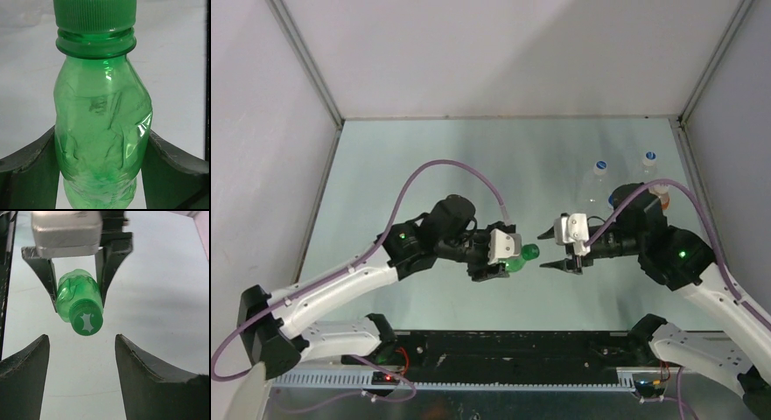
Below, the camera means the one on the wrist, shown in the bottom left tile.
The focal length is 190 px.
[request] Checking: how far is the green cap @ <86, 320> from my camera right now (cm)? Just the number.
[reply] 17
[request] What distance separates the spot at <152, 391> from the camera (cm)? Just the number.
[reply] 7
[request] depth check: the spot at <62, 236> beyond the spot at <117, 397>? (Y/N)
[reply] N
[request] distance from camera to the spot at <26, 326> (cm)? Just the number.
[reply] 41
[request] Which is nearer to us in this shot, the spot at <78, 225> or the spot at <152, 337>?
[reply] spot at <78, 225>
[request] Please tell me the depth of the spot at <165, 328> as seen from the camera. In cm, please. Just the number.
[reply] 57
